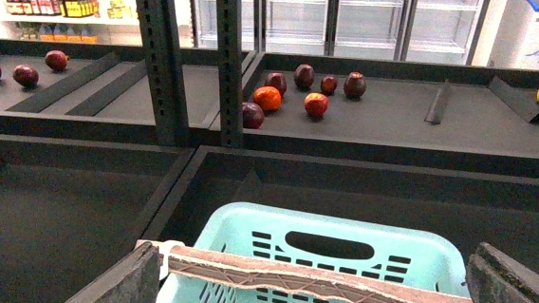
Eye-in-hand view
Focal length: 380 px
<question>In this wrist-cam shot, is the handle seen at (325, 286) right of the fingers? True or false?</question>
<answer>True</answer>
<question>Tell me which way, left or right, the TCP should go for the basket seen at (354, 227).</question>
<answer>Right</answer>
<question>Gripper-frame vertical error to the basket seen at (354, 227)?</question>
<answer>20.1 centimeters down</answer>
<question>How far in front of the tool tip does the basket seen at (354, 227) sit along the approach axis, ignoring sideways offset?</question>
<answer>Around 26.8 centimeters</answer>
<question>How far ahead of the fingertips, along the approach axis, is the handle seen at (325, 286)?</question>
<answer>Around 10.9 centimeters</answer>
